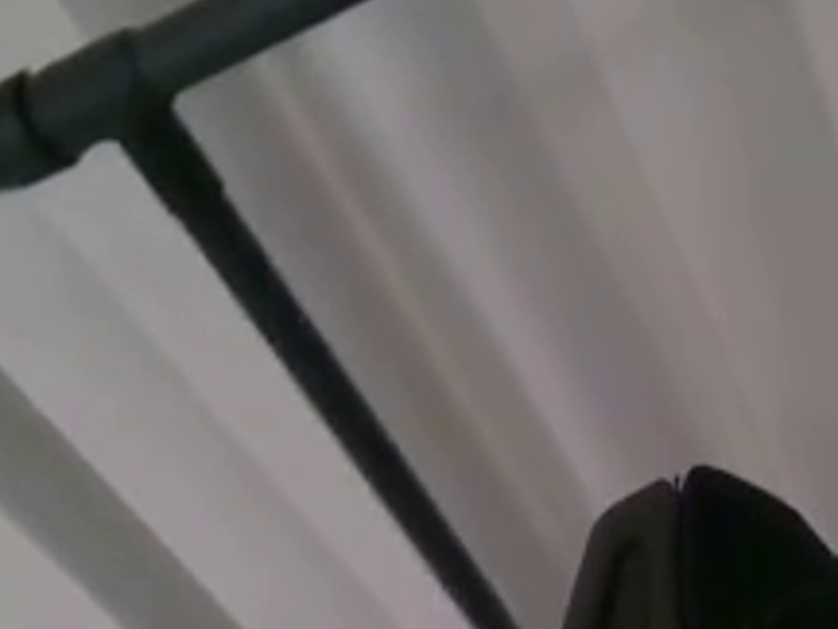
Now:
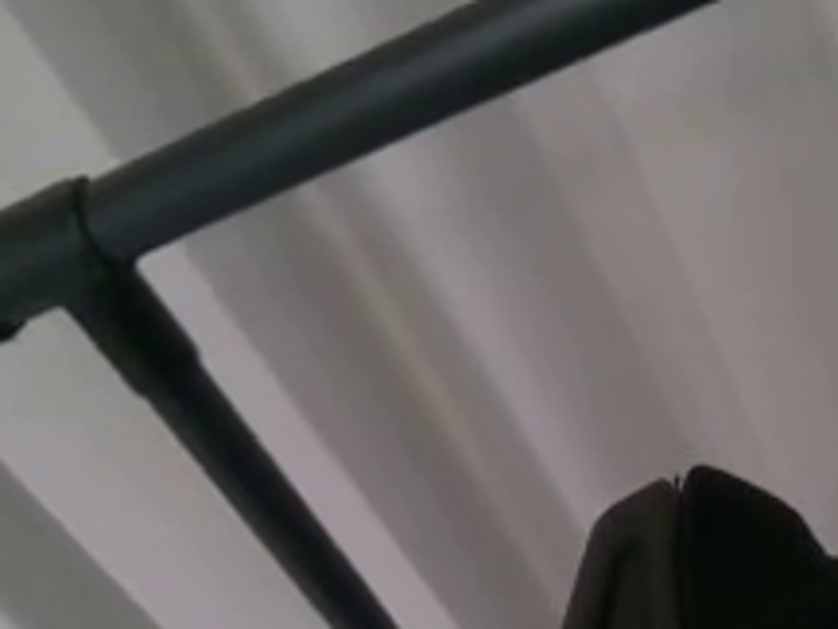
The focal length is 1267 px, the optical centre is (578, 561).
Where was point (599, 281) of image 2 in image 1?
[575, 199]
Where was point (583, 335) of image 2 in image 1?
[561, 251]
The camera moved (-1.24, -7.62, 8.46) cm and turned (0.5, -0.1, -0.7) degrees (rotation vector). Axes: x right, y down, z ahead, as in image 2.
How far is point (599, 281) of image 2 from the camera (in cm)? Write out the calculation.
Match in image 1: (575, 199)
Lens distortion: small
With the camera's turn undone = (575, 199) rotated by (-0.5, 0.1, 0.7) degrees = (582, 211)
Disparity in y = 211 − 281 = -70 px
Pixels from centre = 211 − 561 = -350 px
Depth = (focal length × move down − pixels from centre × move ahead) ÷ disparity = (1267 × (-7.62) − (-350) × 8.46) ÷ (-70) = (-9654.54 − (-2961)) ÷ (-70) = -6693.54 ÷ (-70) = 95.6 cm
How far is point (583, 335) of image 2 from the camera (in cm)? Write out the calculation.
Match in image 1: (561, 251)
Lens distortion: small
With the camera's turn undone = (561, 251) rotated by (-0.5, 0.1, 0.7) degrees = (567, 263)
Disparity in y = 263 − 335 = -72 px
Pixels from centre = 263 − 561 = -298 px
Depth = (focal length × move down − pixels from centre × move ahead) ÷ disparity = (1267 × (-7.62) − (-298) × 8.46) ÷ (-72) = (-9654.54 − (-2521.08)) ÷ (-72) = -7133.46 ÷ (-72) = 99.1 cm
